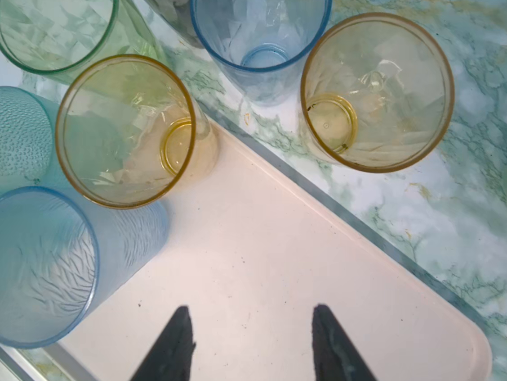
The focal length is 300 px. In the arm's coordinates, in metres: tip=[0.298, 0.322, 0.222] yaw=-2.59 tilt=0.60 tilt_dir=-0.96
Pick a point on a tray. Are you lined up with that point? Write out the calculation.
Tray: at (261, 243)
Spot straight below the gripper: (252, 235)
Gap right in the picture ≈ 0.009 m
Gap up in the picture ≈ -0.007 m
Picture right, in the arm's axes = (cos(yaw), sin(yaw)) = (cos(-2.59), sin(-2.59)) = (-0.852, -0.524)
Picture up, in the arm's axes = (-sin(yaw), cos(yaw)) = (0.524, -0.852)
Move = gap right × picture right + gap up × picture up = 0.009 × (-0.852, -0.524) + (-0.007) × (0.524, -0.852) = (-0.011, 0.001) m
Goal = tip + move = (0.298, 0.322) + (-0.011, 0.001) = (0.287, 0.323) m
Distance to move = √((-0.011)² + 0.001²) = 0.011 m
Lined up (within 0.02 m)? 0.011 < 0.02, so yes
